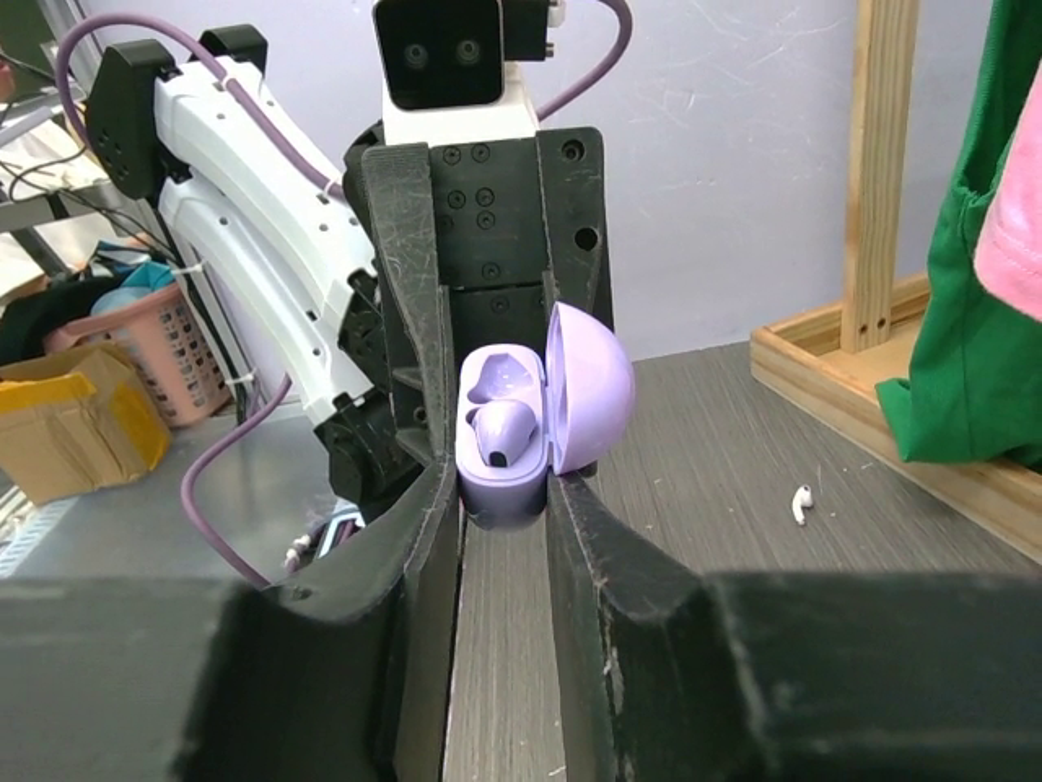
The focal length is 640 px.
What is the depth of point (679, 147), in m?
0.676
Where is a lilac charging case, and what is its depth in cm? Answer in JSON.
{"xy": [529, 419], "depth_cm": 13.9}
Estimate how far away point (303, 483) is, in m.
0.662
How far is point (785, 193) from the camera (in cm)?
69.7
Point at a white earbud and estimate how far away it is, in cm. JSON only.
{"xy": [801, 500], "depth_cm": 48.5}
